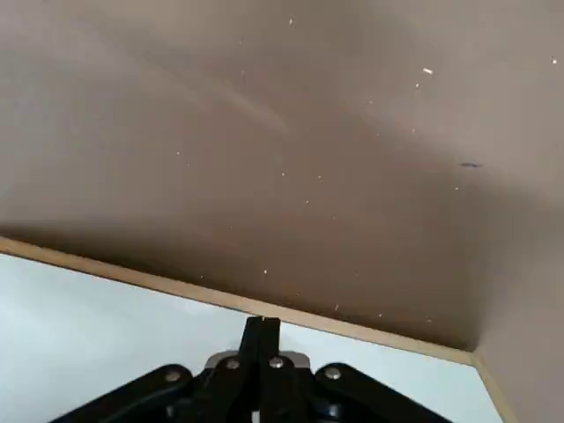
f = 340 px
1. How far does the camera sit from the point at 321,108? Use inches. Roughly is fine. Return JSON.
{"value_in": 7}
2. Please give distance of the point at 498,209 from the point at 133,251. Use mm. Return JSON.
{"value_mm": 224}
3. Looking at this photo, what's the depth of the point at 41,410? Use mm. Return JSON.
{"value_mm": 313}
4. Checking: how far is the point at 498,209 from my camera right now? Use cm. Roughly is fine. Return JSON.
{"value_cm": 19}
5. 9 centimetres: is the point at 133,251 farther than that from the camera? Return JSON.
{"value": true}
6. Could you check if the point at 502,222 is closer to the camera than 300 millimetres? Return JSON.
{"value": true}
